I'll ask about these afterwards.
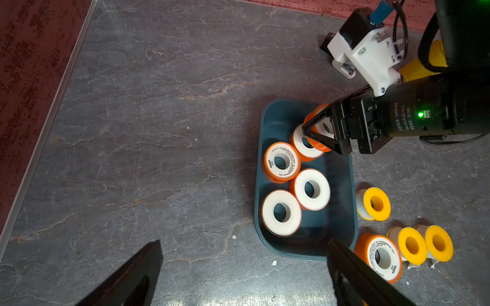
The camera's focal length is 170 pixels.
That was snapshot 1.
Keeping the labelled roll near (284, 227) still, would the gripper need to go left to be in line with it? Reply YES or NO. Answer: NO
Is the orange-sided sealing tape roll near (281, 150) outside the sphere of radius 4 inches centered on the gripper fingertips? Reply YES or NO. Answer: YES
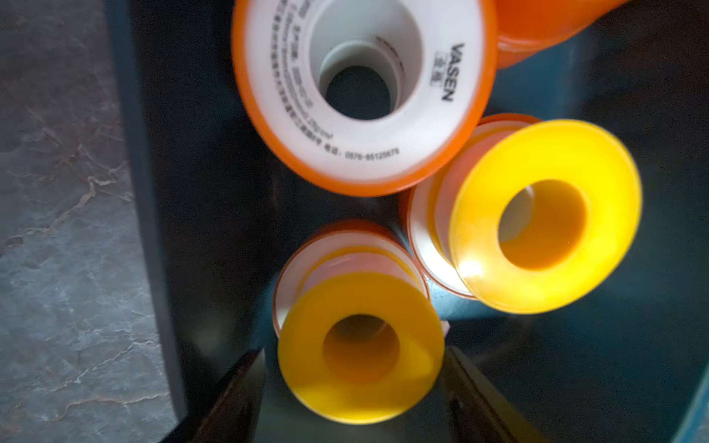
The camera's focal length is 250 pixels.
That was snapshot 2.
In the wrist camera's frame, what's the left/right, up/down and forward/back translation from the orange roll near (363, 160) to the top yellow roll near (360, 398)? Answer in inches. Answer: 0 to the left, then 3 down, then 1 forward
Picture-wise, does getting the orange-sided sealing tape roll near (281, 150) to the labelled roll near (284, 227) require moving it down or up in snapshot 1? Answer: down
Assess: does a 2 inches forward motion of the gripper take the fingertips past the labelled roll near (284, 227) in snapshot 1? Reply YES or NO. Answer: NO
